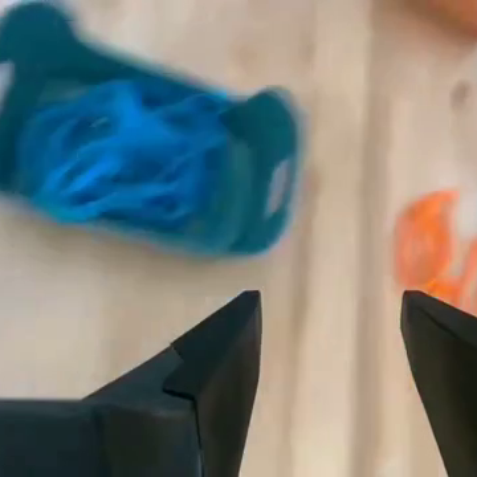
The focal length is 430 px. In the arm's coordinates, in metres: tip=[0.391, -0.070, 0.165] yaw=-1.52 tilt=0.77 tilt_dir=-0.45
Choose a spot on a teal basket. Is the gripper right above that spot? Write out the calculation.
Teal basket: at (35, 66)
Going straight down, the gripper lands at: (192, 353)
Offset right in the image ~ -0.101 m
Offset up in the image ~ 0.138 m
Image right, in the arm's axes = (cos(yaw), sin(yaw)) = (cos(-1.52), sin(-1.52)) = (0.051, -0.999)
Image up, in the arm's axes = (-sin(yaw), cos(yaw)) = (0.999, 0.051)
Move = offset right * image right + offset up * image up = -0.101 * (0.051, -0.999) + 0.138 * (0.999, 0.051) = (0.133, 0.108) m
New position = tip + move = (0.391, -0.070) + (0.133, 0.108) = (0.524, 0.038) m
Distance to move = sqrt(0.133**2 + 0.108**2) = 0.171 m
Lined up (within 0.02 m)? 0.171 >= 0.02, so no
